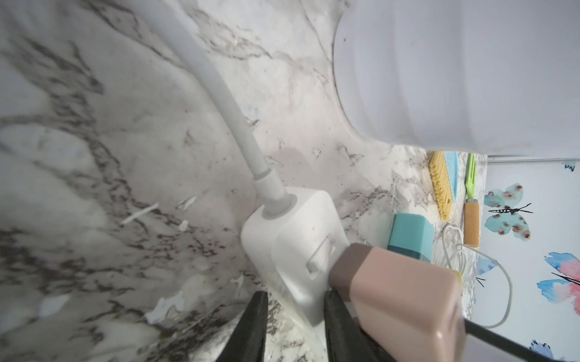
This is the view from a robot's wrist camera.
Give me the direct distance from the pink charger located at [401, 300] to the white power strip located at [291, 237]. Answer in a sentence.
The estimated distance from the white power strip located at [291, 237] to the pink charger located at [401, 300] is 45 mm.
What's nearer the camera in this picture, the teal block located at [410, 235] or the pink charger located at [401, 300]? Answer in a sentence.
In this photo, of the teal block located at [410, 235] and the pink charger located at [401, 300], the one closer to the camera is the pink charger.
So how far away from us is the white power strip located at [291, 237] in this picture? Answer in a sentence.
The white power strip located at [291, 237] lies at roughly 79 mm from the camera.
Given the surface at [500, 147] and the surface at [140, 114], return the one farther from the camera. Answer in a sentence.
Of the surface at [500, 147] and the surface at [140, 114], the one farther from the camera is the surface at [500, 147].
the depth at the surface at [116, 52]? Answer in a sentence.
As far as I can tell, the surface at [116, 52] is 63 mm from the camera.
Estimate the distance from the camera to the surface at [390, 66]. Answer in a sentence.
The surface at [390, 66] appears at a camera distance of 99 mm.
